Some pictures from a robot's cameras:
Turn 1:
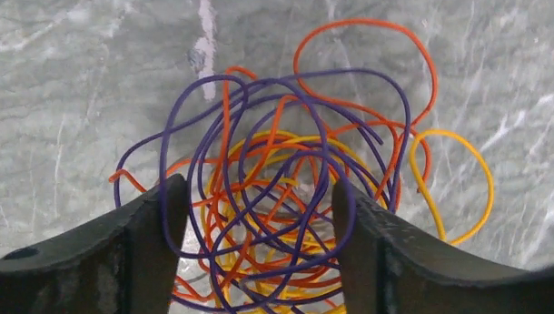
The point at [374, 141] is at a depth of 18.5 centimetres.
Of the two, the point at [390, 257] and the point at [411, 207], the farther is the point at [411, 207].
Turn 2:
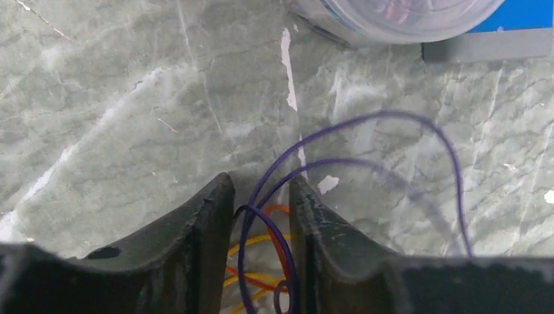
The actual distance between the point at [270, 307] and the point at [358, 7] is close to 12.5 centimetres.
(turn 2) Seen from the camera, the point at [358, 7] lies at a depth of 9.6 centimetres.
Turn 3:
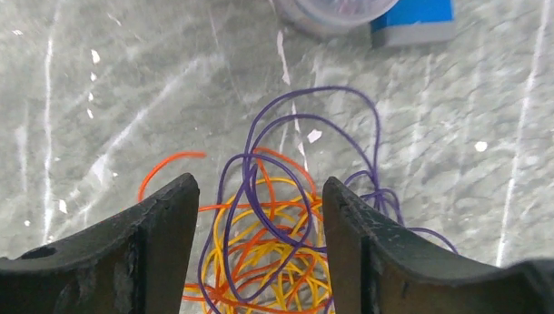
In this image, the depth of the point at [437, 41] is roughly 21.8 centimetres.
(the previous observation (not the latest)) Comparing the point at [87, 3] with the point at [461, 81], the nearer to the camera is the point at [87, 3].
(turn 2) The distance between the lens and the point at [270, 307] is 16.8 centimetres.
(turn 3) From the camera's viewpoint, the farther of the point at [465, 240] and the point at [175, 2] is the point at [465, 240].
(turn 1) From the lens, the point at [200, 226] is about 19.1 centimetres away.
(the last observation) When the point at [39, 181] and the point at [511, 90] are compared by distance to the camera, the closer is the point at [39, 181].
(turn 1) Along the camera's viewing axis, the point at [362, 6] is 16.6 centimetres out.
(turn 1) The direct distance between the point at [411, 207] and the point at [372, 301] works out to 11.9 centimetres.
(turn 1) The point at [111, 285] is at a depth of 7.9 centimetres.
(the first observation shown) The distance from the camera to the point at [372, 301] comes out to 8.8 centimetres.
